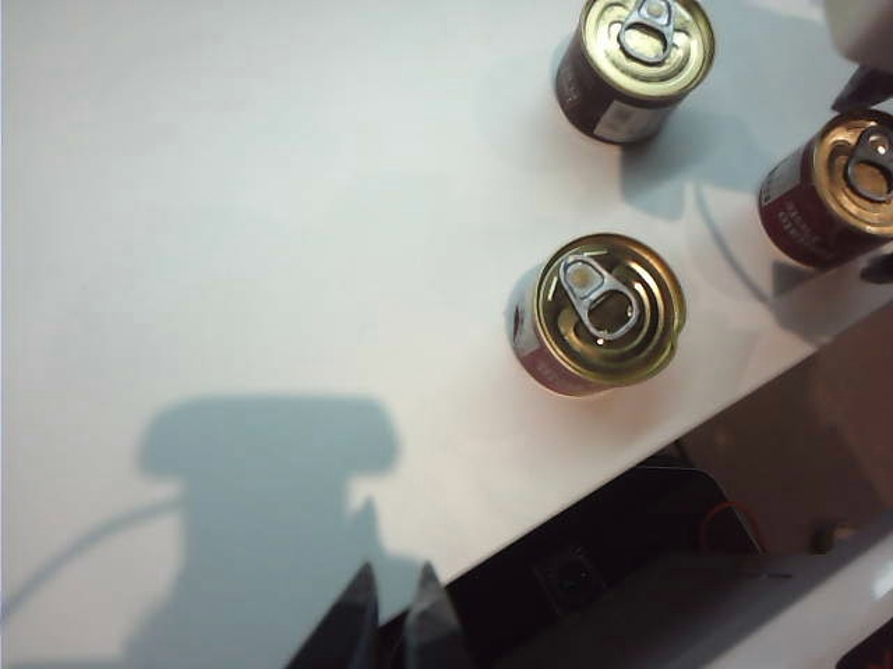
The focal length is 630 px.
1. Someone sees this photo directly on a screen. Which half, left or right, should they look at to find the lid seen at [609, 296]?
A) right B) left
A) right
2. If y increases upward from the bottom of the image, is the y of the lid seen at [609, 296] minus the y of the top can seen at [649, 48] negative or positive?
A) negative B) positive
A) negative
